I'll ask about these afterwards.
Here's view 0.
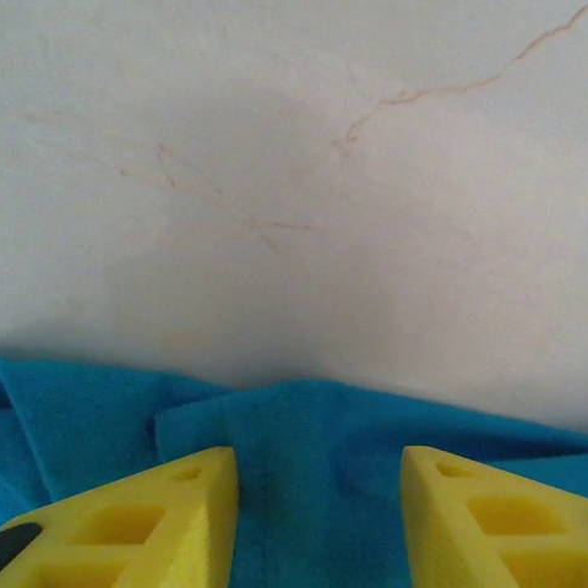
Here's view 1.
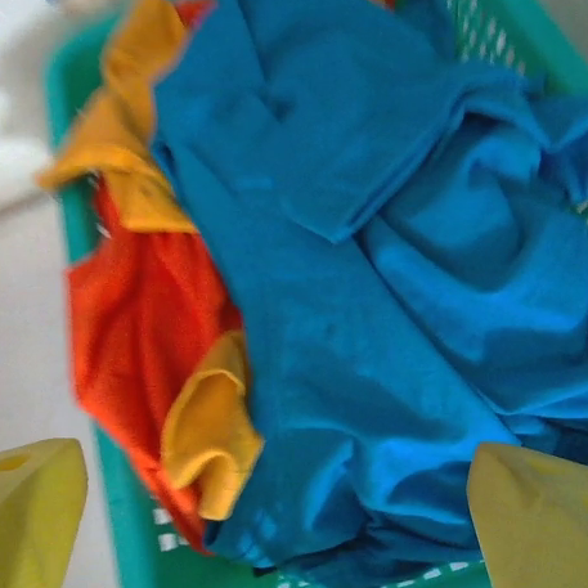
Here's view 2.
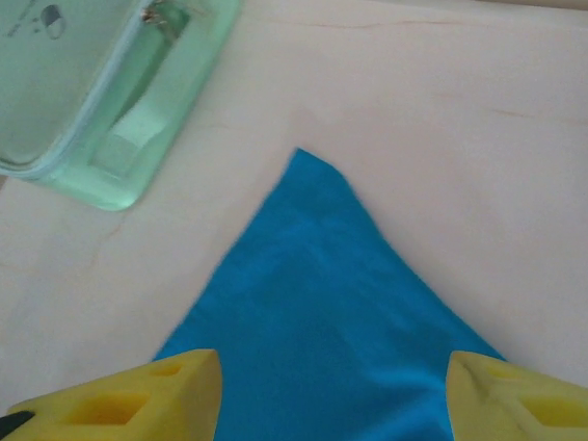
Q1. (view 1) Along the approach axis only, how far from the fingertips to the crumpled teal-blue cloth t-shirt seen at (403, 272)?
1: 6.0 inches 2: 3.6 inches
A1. 2

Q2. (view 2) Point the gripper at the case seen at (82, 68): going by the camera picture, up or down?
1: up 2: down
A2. 1

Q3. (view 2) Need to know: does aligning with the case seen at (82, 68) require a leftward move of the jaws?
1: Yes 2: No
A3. 1

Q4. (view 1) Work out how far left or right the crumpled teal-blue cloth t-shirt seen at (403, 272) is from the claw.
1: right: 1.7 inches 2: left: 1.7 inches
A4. 1

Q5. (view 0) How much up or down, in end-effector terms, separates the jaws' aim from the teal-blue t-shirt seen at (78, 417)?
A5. Up: 0.5 inches

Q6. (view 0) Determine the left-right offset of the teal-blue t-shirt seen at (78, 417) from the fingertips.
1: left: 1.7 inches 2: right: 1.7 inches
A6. 1

